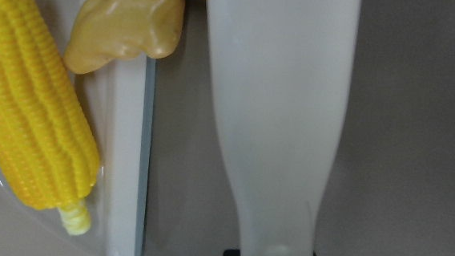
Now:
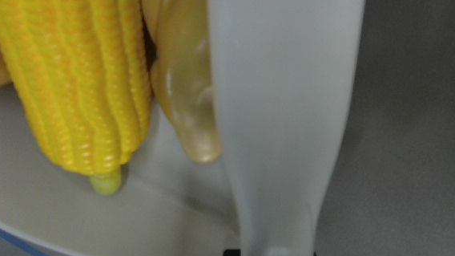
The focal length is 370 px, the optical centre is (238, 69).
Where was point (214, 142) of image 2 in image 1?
[76, 199]
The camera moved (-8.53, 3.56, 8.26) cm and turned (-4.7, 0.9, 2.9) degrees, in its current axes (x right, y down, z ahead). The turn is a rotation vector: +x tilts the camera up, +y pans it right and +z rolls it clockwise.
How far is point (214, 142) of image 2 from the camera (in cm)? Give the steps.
Match in image 1: (76, 199)
Lens distortion: small
With the camera's turn undone = (76, 199) rotated by (4.7, -0.9, -2.9) degrees = (79, 174)
Disparity in x = 79 − 214 = -135 px
Pixels from centre = 79 − 238 = -159 px
Depth = (focal length × move right − pixels from centre × move ahead) / disparity = (370 × (-8.53) − (-159) × 8.26) / (-135) = (-3156.1 − (-1313.34)) / (-135) = -1842.76 / (-135) = 13.7 cm
